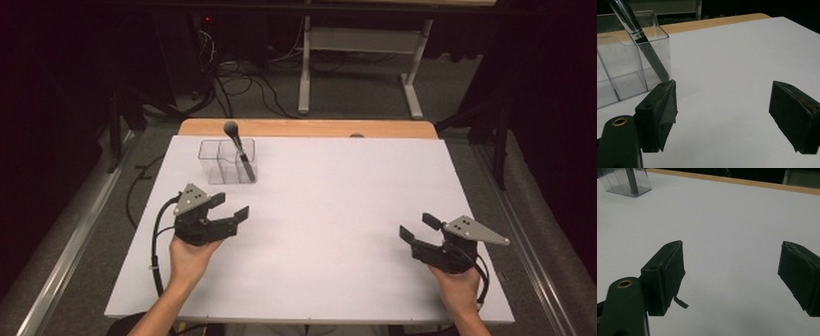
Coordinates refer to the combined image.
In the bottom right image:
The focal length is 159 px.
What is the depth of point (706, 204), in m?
0.341
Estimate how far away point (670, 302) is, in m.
0.081
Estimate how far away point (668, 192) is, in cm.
40.7
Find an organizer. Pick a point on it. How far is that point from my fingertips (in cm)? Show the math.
Where the fingertips would meet: pixel (731, 257), depth ≈ 11.2 cm
Organizer: pixel (622, 177), depth ≈ 36.8 cm
Ahead = object depth - fingertip depth = 36.8 - 11.2 = 25.6 cm
Right of the fingertips ≈ -23.4 cm
Down from the fingertips ≈ -17.1 cm
Total distance = √(ahead² + right² + down²) = √(25.6² + (-23.4)² + (-17.1)²) = 38.7 cm
